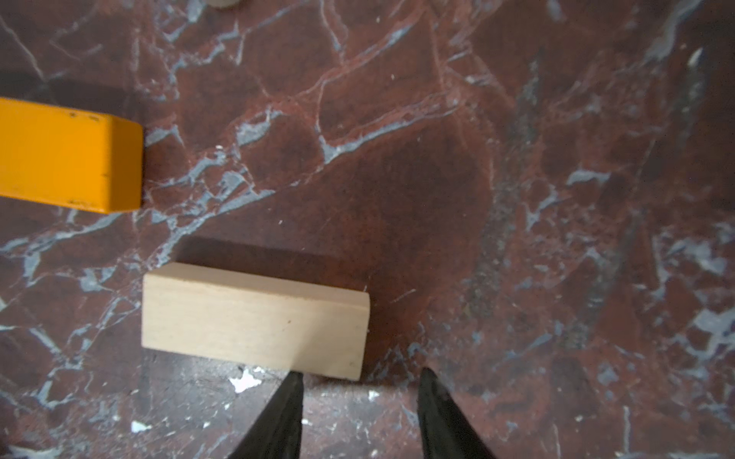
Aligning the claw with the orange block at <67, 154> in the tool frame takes 3.5 inches left and 2.8 inches up.
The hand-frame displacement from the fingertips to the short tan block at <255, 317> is 1.3 inches left, 1.0 inches up and 0.1 inches forward.
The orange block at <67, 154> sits 4.6 inches from the gripper's fingertips.
